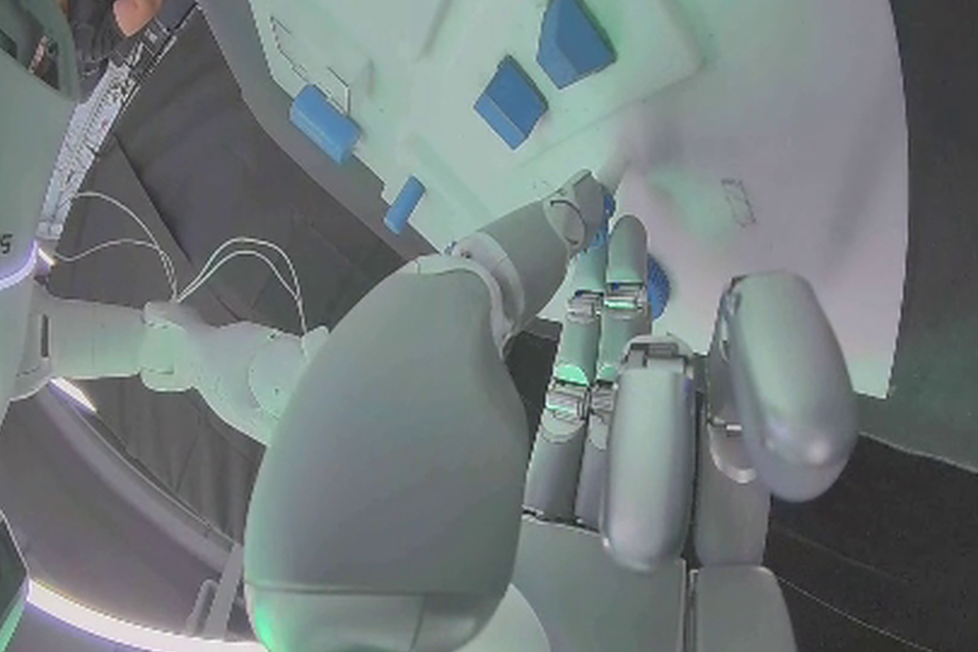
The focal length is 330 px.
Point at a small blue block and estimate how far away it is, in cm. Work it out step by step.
Location: (513, 105)
Opposite edges: (490, 81), (533, 123)
Span in pixels = sqrt((533 - 490)^2 + (123 - 81)^2) = 60 px
Real span: about 2.0 cm
Depth = focal length * real span / span in pixels = 330 * 2.0 / 60 = 11.0 cm
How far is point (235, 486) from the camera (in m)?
0.91
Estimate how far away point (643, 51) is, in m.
0.08
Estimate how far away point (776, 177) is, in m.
0.08
